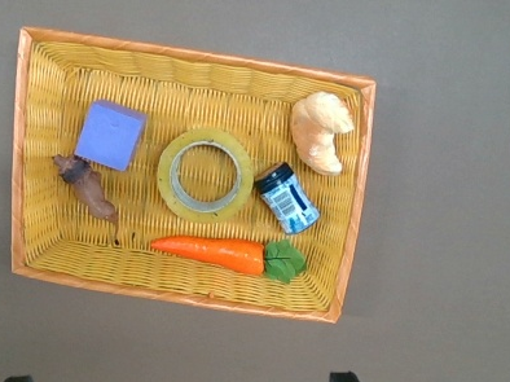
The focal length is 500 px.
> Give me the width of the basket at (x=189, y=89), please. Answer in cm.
39.4 cm
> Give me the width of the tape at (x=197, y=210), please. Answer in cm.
11.1 cm
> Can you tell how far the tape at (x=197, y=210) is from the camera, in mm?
602 mm
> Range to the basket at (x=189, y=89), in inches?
23.8 in
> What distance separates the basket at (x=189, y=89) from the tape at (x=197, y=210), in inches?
5.7 in
